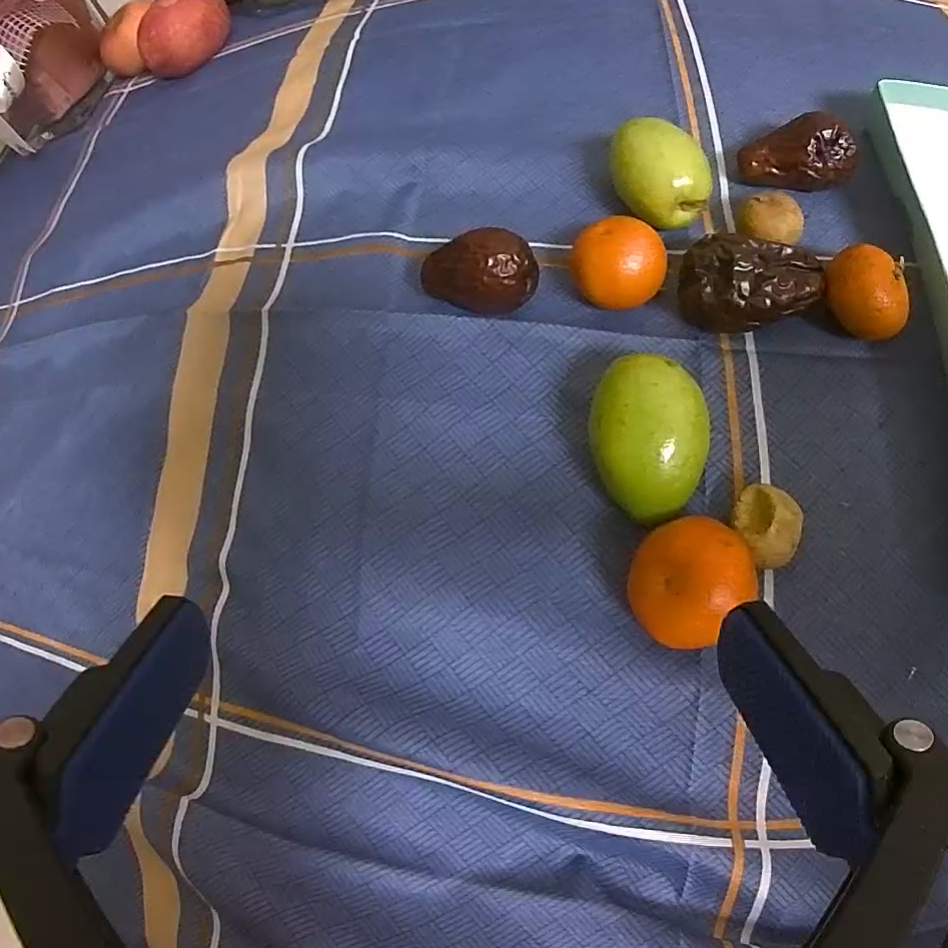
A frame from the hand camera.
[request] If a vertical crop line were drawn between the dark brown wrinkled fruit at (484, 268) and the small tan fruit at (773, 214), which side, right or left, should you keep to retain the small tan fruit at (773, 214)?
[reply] right
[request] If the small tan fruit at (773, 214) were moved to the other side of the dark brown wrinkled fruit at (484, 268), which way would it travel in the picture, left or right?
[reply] left
